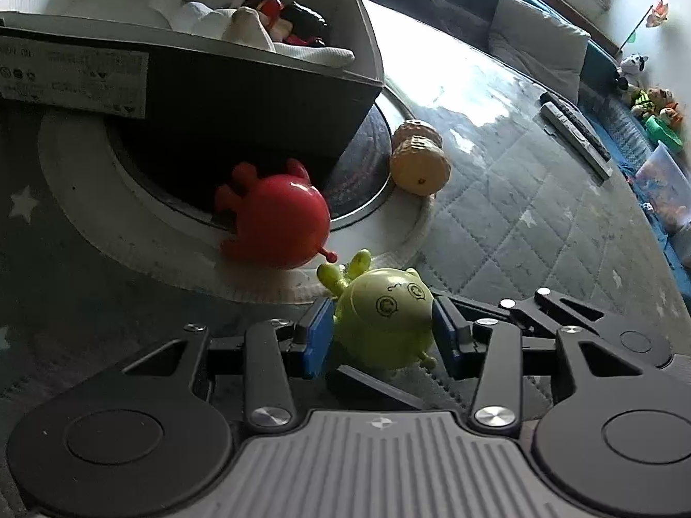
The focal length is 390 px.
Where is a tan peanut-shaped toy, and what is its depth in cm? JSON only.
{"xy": [420, 158], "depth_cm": 27.1}
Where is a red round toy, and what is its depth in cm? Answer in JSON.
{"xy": [275, 220], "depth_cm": 17.8}
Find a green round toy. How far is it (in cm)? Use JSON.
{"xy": [387, 318], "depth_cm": 14.4}
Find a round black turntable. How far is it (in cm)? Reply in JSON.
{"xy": [365, 160], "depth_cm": 29.5}
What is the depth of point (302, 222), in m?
0.18
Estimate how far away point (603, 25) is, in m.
2.37
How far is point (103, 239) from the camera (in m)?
0.16
